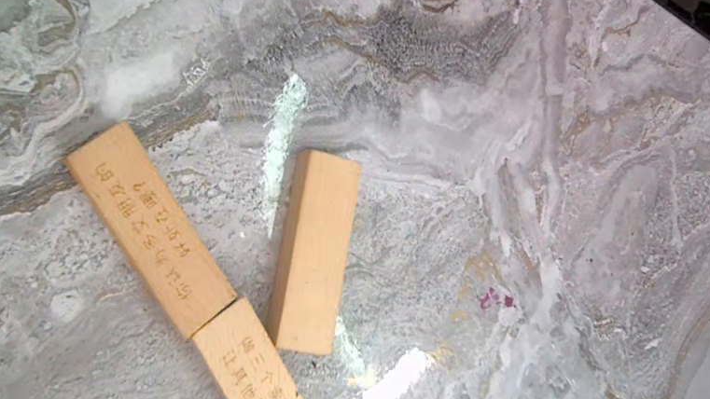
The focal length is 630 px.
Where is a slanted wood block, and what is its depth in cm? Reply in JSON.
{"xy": [324, 178], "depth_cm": 25.7}
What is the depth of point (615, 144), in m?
0.35
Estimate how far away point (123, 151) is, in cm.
22.5
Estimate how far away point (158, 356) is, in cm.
23.8
